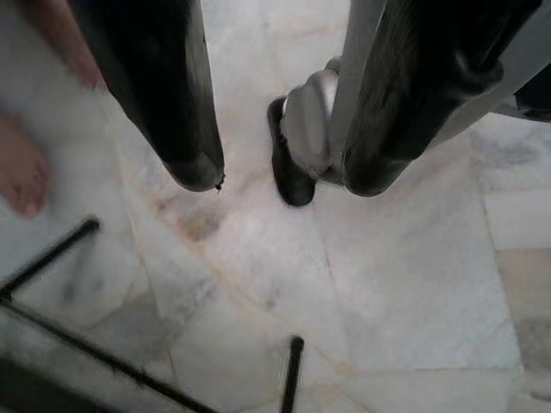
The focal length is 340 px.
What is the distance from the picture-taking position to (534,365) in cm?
64.2

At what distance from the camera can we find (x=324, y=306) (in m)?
0.620

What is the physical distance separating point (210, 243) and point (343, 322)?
28.3 centimetres

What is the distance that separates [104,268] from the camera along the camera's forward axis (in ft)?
1.990

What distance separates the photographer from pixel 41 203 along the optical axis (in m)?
0.530

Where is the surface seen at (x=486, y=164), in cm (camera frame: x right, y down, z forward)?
(40.0, -8.8, 63.9)

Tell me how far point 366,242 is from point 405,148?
1.876 feet

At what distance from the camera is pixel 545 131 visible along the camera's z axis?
0.650m

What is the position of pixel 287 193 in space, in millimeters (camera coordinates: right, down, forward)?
(20, -31, 589)

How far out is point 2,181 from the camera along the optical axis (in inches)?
18.92

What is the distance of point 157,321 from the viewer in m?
0.613

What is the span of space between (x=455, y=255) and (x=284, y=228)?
324 millimetres

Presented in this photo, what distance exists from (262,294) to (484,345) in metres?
0.432

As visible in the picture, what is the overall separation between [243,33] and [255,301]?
48.2 cm

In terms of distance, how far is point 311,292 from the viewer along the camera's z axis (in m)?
0.619

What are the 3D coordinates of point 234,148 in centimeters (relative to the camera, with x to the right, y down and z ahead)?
(-7.3, -11.2, 61.1)

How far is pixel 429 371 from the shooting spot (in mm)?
630

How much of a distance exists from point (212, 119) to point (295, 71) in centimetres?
57.1
